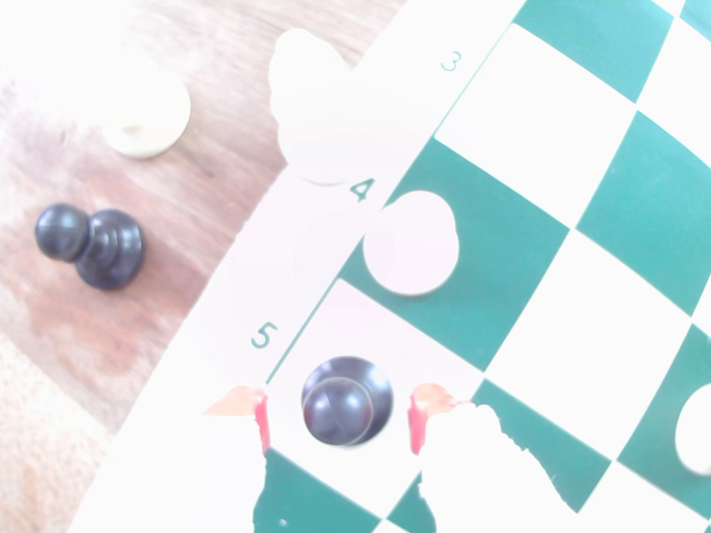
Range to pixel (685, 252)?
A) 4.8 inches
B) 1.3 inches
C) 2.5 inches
A)
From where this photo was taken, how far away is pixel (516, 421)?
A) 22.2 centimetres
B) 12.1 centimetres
B)
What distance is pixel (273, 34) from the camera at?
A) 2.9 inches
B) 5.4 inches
B)
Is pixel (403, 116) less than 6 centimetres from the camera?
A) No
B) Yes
A)
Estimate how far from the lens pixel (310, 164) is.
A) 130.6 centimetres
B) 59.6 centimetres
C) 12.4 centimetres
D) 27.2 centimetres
C)
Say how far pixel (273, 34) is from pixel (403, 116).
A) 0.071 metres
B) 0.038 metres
B)
